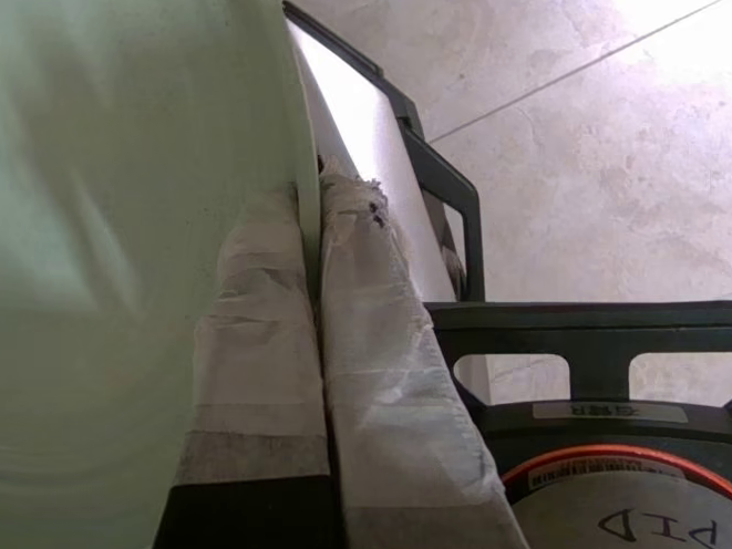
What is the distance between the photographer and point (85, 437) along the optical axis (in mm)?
182

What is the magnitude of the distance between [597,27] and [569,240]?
0.853ft

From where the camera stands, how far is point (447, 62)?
901 mm

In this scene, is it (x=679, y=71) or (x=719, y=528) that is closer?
(x=719, y=528)

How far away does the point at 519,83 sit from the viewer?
899mm

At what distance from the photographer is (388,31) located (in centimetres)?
89.7

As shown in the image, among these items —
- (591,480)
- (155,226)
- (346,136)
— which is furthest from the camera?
(346,136)

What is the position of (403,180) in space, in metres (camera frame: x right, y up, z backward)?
(0.034, 0.093, -0.715)

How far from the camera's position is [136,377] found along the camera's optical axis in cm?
17.8

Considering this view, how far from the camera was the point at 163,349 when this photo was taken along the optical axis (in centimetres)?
17.4

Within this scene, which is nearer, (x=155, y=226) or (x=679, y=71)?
(x=155, y=226)

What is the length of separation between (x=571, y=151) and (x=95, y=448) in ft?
2.705

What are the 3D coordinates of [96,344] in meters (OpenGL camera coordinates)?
(-0.072, -0.019, -0.181)

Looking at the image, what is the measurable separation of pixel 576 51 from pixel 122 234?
2.672 feet

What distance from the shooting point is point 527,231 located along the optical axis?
3.128 ft

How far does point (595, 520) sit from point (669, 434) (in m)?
0.038

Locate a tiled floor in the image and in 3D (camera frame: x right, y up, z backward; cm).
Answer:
[647, 58], at (32.1, 25.3, -87.2)

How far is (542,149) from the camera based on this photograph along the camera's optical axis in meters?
0.919
